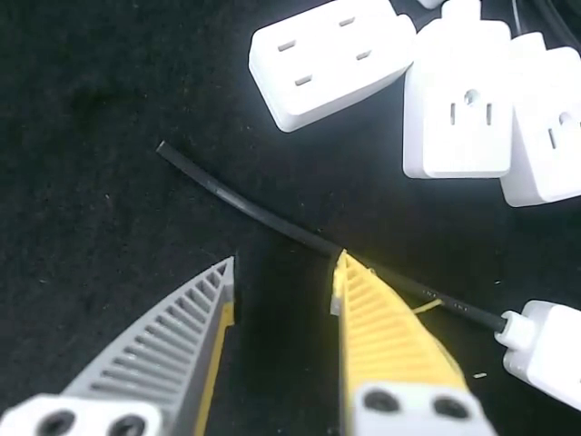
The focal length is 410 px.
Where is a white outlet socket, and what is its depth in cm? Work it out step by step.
Position in the image: (320, 61)
Edges: (258, 87), (411, 21)
Size in pixels = sqrt((411 - 258)^2 + (87 - 21)^2) = 167 px
Physical size: about 5.4 cm
Distance from the camera = focal length * physical size / size in pixels = 410 * 5.4 / 167 = 13.3 cm
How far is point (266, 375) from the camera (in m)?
0.139
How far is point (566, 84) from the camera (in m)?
0.133
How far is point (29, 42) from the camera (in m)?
0.142
